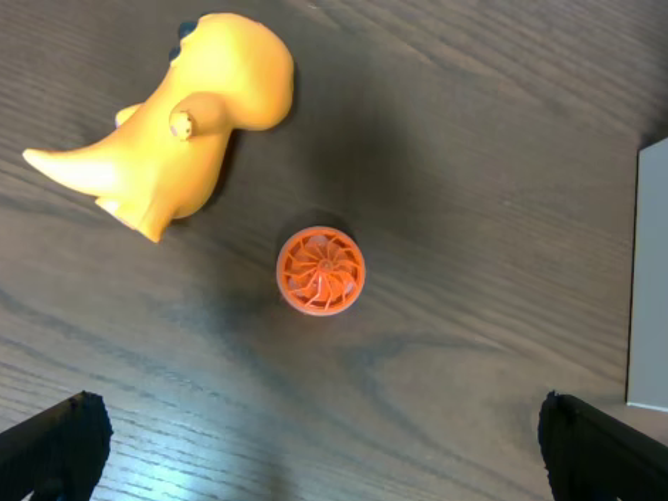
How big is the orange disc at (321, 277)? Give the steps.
Actual size ≈ 5.1 cm
Edges: (321, 227), (321, 315)
Size in the image = 315 - 227 = 88 px
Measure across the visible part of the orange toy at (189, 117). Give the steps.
Actual size ≈ 13.1 cm
Edges: (93, 195), (281, 43)
Size in the image = √((281 - 93)² + (195 - 43)²) = 242 px
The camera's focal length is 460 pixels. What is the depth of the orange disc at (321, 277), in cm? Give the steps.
Depth = focal length × actual size / size in the image = 460 × 5.1 / 88 = 26.7 cm
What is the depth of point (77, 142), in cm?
27.9
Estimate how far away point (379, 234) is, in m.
0.30
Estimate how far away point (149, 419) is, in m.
0.26
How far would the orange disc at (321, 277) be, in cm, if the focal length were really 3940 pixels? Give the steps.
Depth = focal length × actual size / size in the image = 3940 × 5.1 / 88 = 228.3 cm
